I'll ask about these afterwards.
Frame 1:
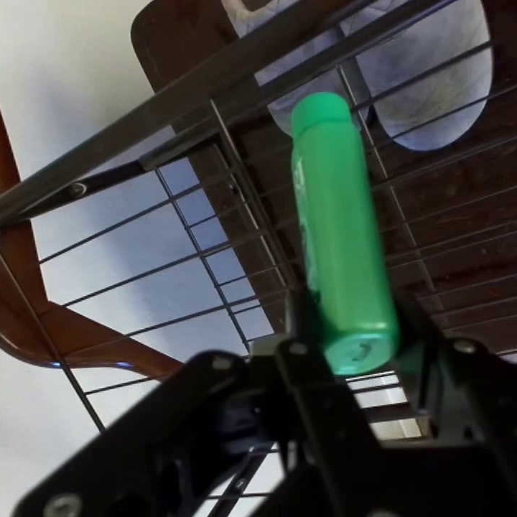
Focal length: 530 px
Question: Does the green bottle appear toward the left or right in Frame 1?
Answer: right

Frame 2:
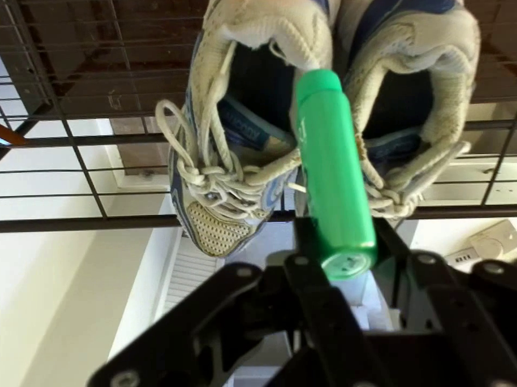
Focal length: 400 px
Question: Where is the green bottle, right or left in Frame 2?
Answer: right

